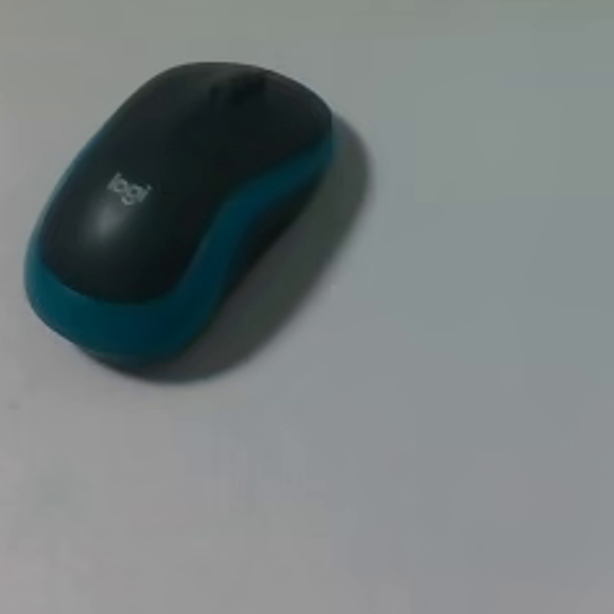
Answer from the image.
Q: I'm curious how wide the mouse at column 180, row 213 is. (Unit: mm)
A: 55
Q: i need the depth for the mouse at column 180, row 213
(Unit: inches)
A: 15.7
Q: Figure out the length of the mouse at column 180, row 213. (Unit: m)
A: 0.094
